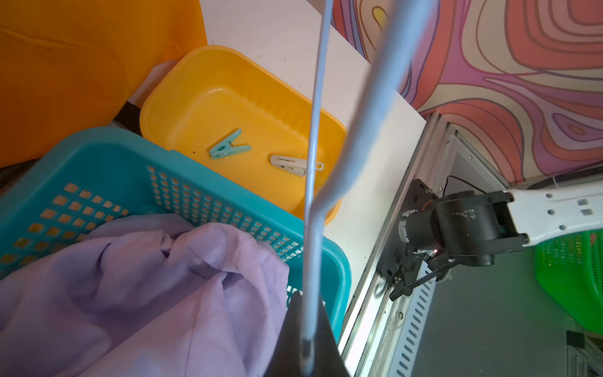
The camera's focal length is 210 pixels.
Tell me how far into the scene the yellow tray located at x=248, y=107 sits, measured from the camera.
roughly 33.2cm
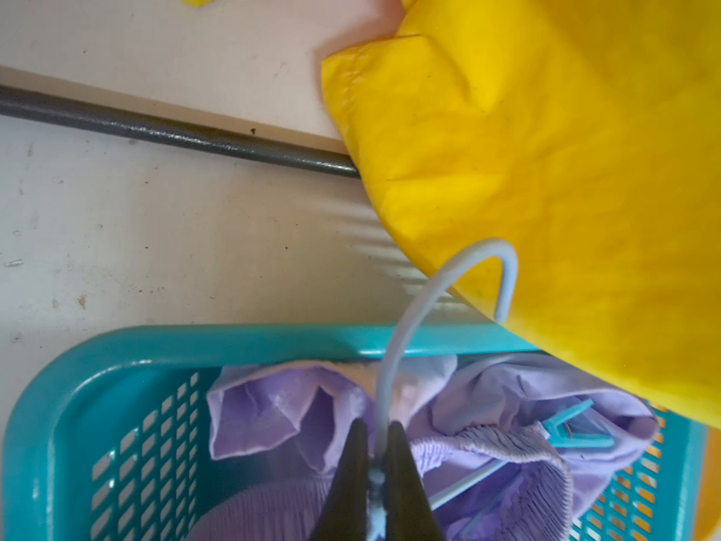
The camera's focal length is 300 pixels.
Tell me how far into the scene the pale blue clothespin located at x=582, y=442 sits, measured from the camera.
roughly 16.0cm
